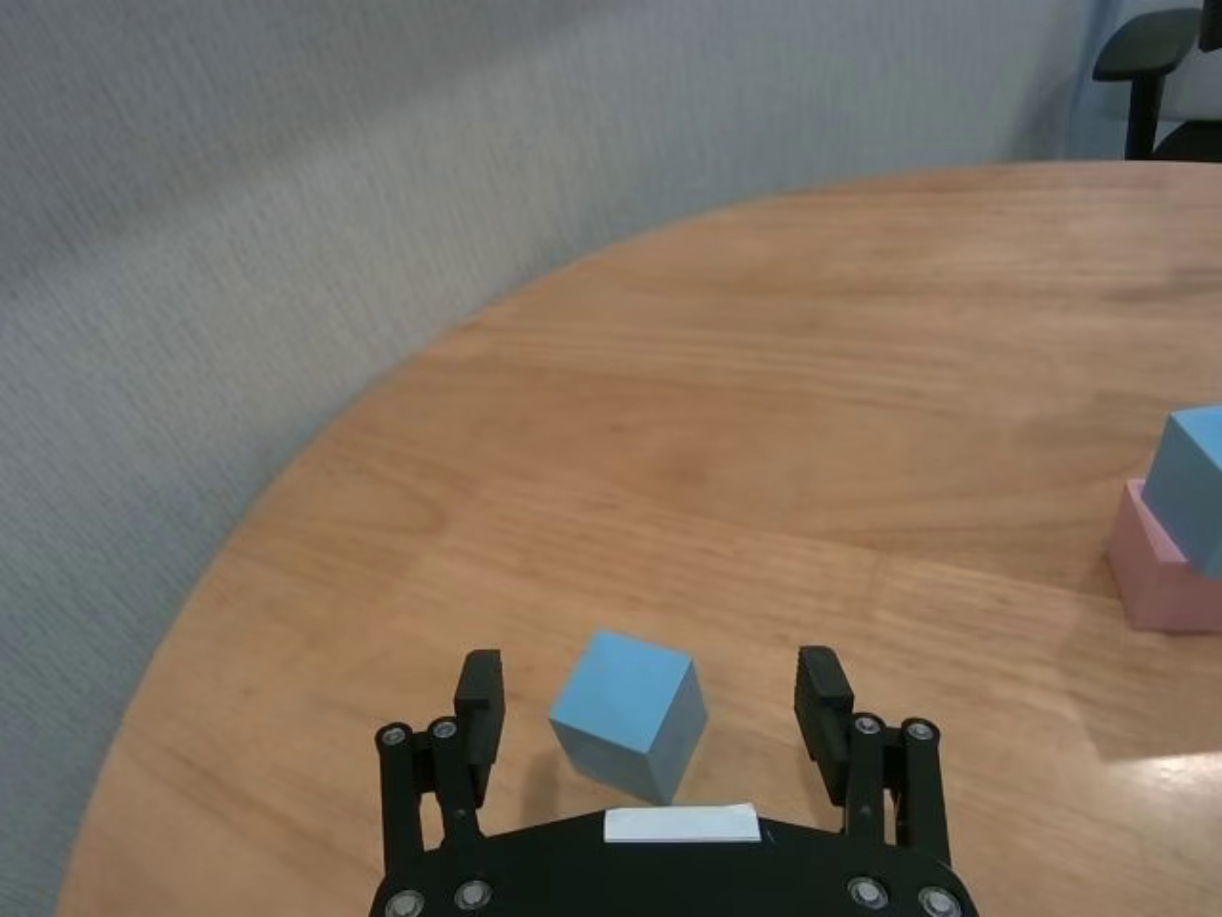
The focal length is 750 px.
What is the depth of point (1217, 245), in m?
0.328
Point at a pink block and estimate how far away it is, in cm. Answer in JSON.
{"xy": [1165, 597], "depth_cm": 19.6}
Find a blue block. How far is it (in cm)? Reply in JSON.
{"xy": [631, 717], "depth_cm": 19.0}
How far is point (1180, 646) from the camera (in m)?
0.201
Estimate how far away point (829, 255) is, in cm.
39.8
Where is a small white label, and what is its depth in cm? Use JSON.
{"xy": [669, 822], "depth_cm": 11.4}
